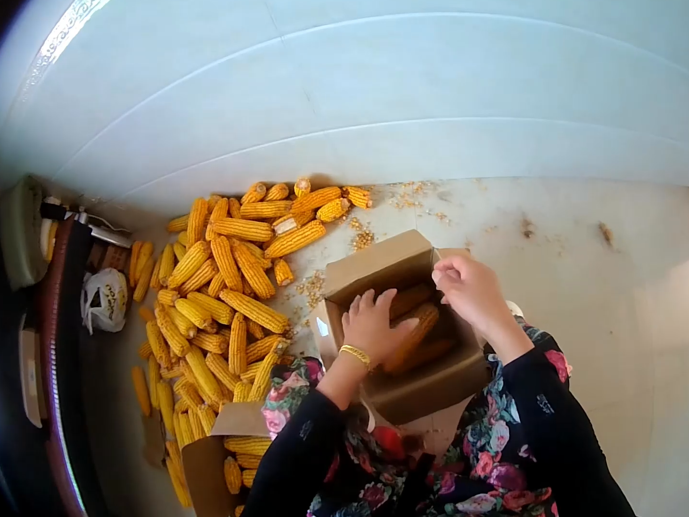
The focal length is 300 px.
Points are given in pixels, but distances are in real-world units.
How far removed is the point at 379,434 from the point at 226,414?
39.8 cm

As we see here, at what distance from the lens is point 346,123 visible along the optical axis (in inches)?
26.43

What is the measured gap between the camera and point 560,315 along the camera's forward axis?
701 mm

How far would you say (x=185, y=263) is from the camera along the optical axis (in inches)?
33.79

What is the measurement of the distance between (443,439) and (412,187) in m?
0.763

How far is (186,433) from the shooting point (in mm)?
825

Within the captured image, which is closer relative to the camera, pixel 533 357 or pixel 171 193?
pixel 533 357

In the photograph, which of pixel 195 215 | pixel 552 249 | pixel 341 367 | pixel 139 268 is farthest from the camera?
pixel 139 268

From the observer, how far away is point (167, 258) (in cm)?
101.7

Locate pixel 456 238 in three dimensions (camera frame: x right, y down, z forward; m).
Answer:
(0.333, -0.060, 0.849)

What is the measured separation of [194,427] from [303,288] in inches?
25.46

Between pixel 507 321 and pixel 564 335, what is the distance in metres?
0.617

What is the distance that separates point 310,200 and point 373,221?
20.4 cm

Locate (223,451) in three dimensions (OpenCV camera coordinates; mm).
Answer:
(-335, 478, 599)

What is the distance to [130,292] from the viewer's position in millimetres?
1106

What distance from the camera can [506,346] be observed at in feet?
0.930

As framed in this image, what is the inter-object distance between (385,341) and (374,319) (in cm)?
3.3

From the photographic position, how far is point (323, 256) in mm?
905

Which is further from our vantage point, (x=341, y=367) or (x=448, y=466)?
(x=448, y=466)

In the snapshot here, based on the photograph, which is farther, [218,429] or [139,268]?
[139,268]

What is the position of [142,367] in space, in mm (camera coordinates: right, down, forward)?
(-862, 427, 963)

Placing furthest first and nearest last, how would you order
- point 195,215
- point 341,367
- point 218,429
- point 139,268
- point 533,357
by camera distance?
point 139,268 → point 195,215 → point 218,429 → point 341,367 → point 533,357

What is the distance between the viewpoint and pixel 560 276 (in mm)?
710
